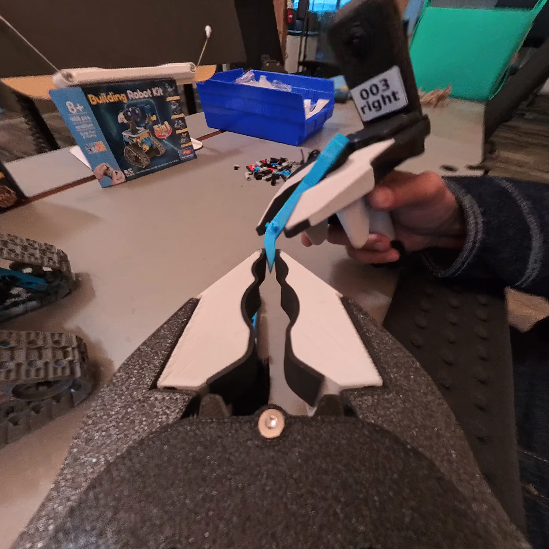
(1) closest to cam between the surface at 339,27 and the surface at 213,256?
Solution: The surface at 339,27
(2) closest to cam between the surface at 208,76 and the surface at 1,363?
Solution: The surface at 1,363
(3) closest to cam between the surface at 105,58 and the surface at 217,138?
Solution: The surface at 105,58
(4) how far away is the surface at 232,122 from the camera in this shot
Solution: 57.2cm
